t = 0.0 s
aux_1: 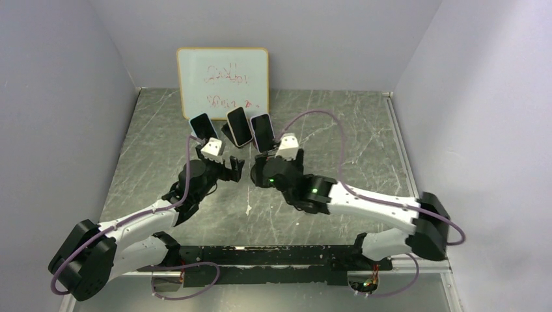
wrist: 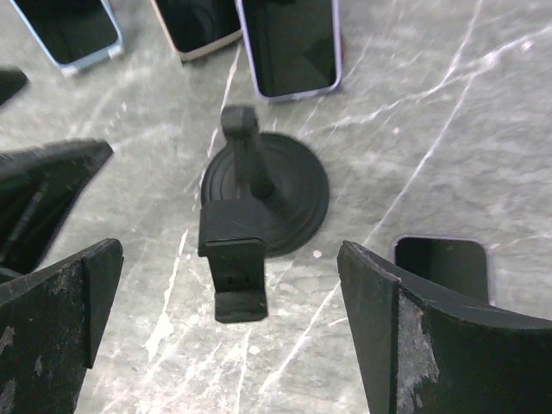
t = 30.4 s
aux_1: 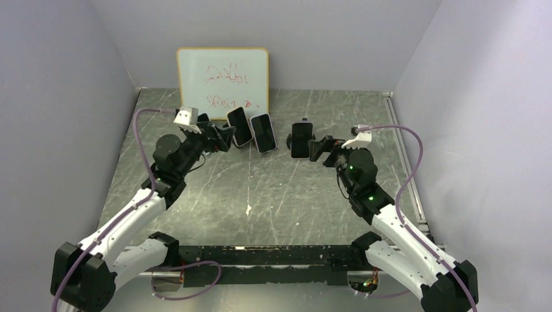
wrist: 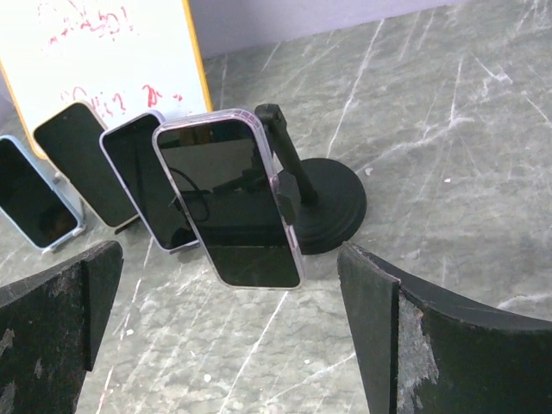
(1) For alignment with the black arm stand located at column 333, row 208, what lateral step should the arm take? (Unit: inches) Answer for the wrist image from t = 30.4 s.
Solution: Maybe 3.7 inches to the right.
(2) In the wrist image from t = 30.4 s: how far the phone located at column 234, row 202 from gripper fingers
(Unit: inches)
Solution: Distance is 4.4 inches.
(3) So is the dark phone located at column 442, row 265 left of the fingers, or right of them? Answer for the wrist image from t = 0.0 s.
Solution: Easy: right.
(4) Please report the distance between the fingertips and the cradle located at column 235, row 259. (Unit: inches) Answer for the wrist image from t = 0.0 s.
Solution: Looks like 0.8 inches.
